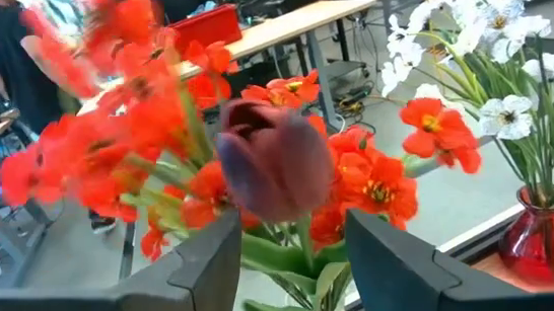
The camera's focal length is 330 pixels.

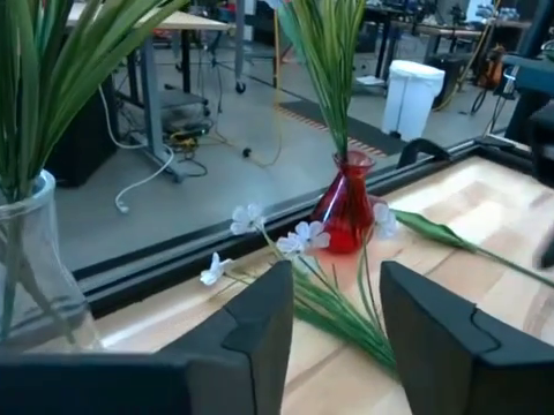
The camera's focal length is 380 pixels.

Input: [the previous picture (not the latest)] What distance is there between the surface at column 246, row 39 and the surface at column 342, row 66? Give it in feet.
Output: 5.1ft
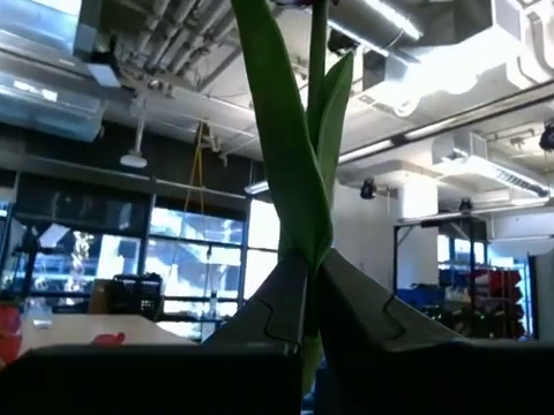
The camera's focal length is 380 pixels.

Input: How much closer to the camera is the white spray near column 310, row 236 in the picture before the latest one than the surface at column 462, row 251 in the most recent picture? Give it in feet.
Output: 13.3ft
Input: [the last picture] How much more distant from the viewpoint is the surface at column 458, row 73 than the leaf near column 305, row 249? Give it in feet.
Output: 7.6ft
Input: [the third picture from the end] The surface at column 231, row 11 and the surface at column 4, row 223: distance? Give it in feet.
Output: 6.6ft
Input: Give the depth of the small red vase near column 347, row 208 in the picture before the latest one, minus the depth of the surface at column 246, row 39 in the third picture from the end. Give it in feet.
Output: -5.6ft
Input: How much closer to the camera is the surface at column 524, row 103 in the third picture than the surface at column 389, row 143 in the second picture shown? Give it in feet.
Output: 3.1ft
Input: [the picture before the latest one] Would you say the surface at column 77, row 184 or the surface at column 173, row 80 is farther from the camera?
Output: the surface at column 173, row 80
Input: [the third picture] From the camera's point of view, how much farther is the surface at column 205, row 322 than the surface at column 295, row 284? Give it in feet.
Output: 14.6ft
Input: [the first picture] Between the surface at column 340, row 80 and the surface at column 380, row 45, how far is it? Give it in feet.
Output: 2.8ft
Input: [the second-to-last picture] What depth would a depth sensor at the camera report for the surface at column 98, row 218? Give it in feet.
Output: 6.1ft
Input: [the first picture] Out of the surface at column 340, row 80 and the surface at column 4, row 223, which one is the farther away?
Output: the surface at column 340, row 80
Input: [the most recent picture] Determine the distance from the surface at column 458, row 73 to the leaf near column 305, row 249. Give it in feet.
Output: 9.0ft
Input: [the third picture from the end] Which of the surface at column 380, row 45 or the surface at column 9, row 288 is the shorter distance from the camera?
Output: the surface at column 9, row 288
